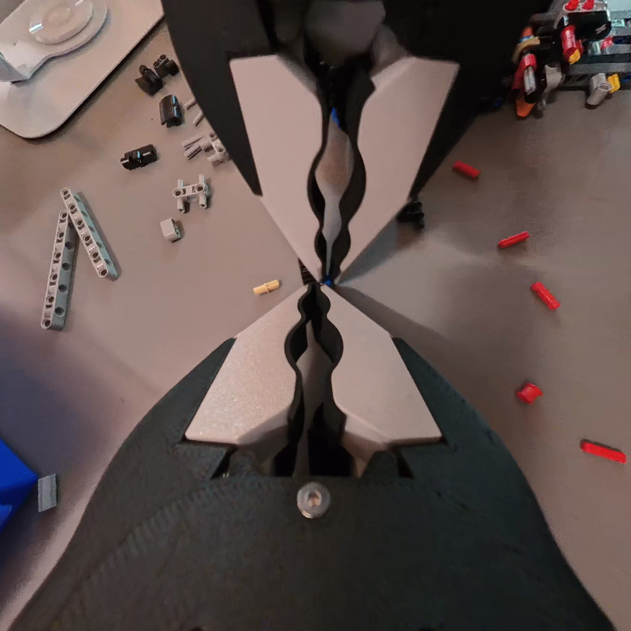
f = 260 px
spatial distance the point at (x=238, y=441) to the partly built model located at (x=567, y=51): 24.0 centimeters
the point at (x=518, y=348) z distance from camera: 13.8 centimeters
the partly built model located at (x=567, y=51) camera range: 14.0 centimeters
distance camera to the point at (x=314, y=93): 7.7 centimeters
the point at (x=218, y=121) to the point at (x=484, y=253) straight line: 14.8 centimeters
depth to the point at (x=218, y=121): 8.3 centimeters
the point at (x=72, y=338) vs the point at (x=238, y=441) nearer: the point at (x=238, y=441)
